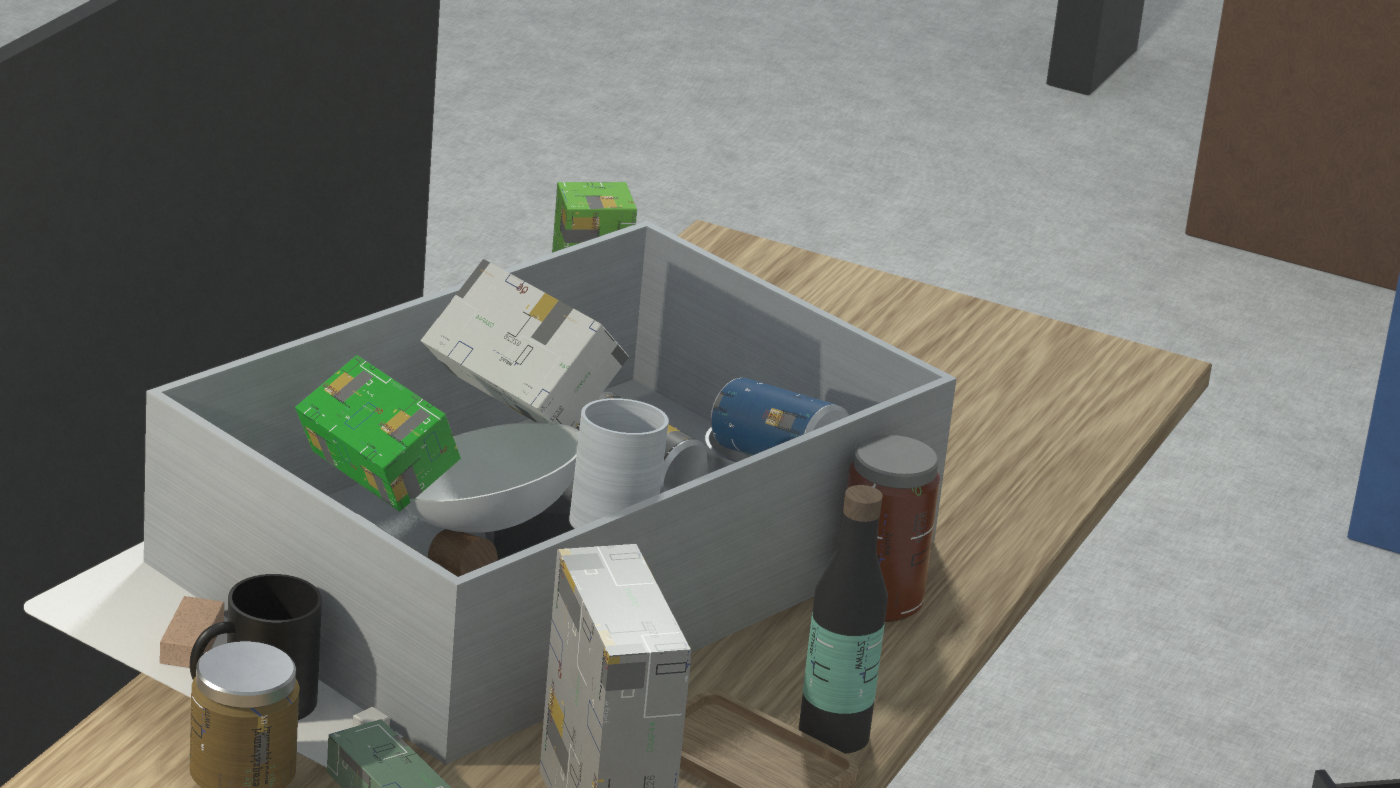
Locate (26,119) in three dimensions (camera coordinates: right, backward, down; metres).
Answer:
(-0.606, -3.208, -0.247)

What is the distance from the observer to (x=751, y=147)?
599.2cm

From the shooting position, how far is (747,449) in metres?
3.210

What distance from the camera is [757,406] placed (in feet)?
10.475

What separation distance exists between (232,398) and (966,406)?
2.589 feet

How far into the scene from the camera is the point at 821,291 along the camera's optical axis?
3731 mm

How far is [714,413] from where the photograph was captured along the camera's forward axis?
3223 millimetres

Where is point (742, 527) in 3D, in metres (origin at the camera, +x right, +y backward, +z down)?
(0.036, -3.058, 0.115)

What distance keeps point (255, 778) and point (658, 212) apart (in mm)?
2995

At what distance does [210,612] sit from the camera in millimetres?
3022

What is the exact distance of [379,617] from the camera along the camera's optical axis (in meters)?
2.899

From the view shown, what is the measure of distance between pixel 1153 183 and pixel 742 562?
305.7 centimetres

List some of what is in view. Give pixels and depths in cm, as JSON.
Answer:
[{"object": "jar", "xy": [244, 717], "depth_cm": 277.9}]

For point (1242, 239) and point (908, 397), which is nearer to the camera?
point (908, 397)

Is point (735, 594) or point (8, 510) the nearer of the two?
point (735, 594)

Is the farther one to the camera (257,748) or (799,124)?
(799,124)

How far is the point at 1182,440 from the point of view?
17.030 feet

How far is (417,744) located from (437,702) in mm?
55
